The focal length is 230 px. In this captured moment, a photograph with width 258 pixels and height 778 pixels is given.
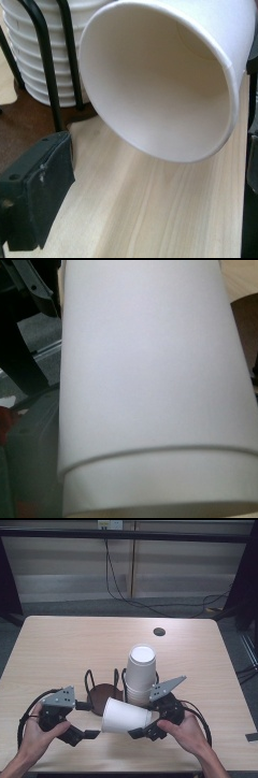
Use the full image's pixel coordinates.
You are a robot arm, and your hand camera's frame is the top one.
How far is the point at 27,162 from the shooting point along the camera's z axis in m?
0.07

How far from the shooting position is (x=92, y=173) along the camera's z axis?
0.20 metres

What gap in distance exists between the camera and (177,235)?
18.2 cm

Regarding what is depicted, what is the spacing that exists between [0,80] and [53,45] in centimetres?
11.6

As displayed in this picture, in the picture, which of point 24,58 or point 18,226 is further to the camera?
point 24,58

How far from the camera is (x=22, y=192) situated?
63 millimetres

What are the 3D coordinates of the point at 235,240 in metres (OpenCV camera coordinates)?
(0.087, 0.091, 0.185)

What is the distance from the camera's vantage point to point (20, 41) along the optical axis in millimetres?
181

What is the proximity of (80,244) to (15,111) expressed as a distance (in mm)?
132

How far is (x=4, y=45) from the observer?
7.75 inches

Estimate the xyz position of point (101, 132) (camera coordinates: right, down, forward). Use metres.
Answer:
(-0.027, 0.004, 0.231)

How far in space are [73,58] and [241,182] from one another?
0.615 feet

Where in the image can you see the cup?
(162, 80)

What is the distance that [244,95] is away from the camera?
0.30 metres

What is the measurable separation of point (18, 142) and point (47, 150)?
0.445 feet

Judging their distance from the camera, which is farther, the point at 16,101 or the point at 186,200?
the point at 16,101

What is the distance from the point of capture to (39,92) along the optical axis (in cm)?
21.7

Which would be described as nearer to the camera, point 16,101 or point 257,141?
point 257,141
